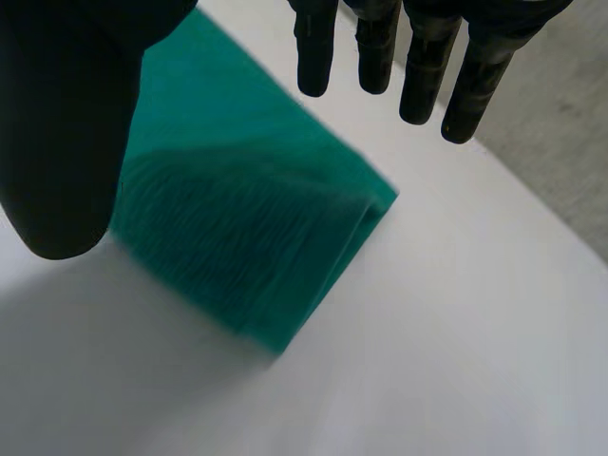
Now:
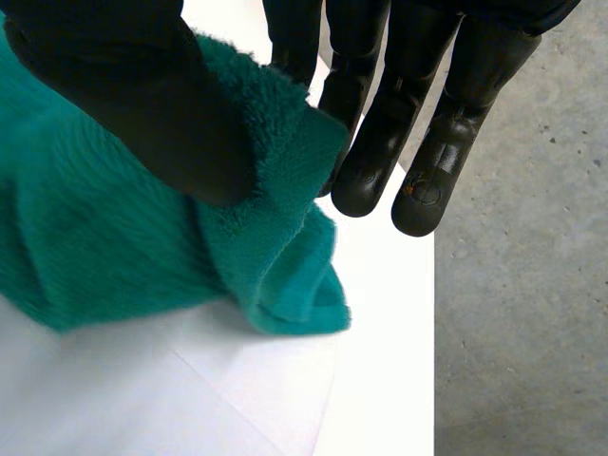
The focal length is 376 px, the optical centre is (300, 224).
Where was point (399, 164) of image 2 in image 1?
[563, 222]
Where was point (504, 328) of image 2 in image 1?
out of view
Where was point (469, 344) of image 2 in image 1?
out of view
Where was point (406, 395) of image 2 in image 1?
out of view
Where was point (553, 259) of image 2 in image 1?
out of view
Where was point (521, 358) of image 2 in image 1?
out of view
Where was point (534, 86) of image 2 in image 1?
out of view
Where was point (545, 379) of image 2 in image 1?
out of view
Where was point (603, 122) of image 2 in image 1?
out of view
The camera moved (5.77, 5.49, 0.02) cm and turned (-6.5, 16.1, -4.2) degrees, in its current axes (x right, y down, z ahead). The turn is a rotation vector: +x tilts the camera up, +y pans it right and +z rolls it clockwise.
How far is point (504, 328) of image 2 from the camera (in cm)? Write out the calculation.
Match in image 1: out of view, so can't triangulate
Depth ≈ 74.5 cm
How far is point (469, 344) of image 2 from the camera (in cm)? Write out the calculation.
Match in image 1: out of view, so can't triangulate
Depth ≈ 78.8 cm
